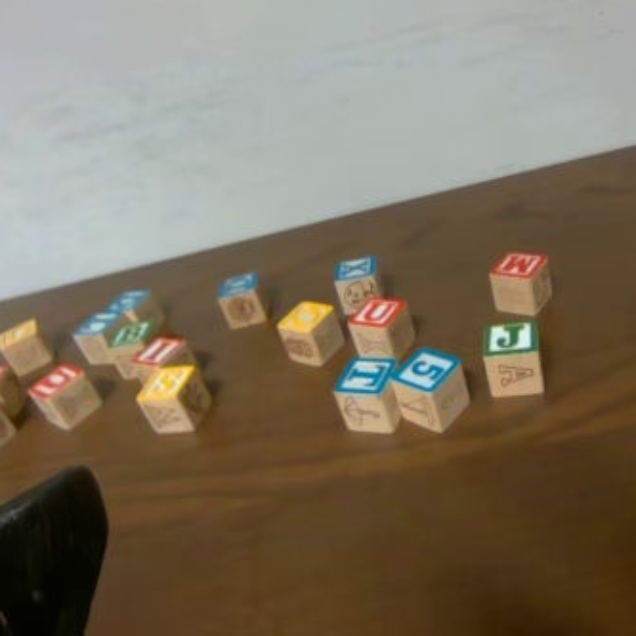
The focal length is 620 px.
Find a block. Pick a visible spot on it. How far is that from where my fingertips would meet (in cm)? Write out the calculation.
Where the fingertips would meet: pixel (403, 516), depth ≈ 9.5 cm
Block: pixel (430, 377), depth ≈ 33.6 cm
Ahead = object depth - fingertip depth = 33.6 - 9.5 = 24.1 cm
Right of the fingertips ≈ 1.4 cm
Down from the fingertips ≈ 1.3 cm
Total distance = sqrt(ahead^2 + right^2 + down^2) = sqrt(24.1^2 + 1.4^2 + 1.3^2) = 24.2 cm
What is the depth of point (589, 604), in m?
0.244
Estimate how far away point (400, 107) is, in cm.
57.9
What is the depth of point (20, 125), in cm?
56.6
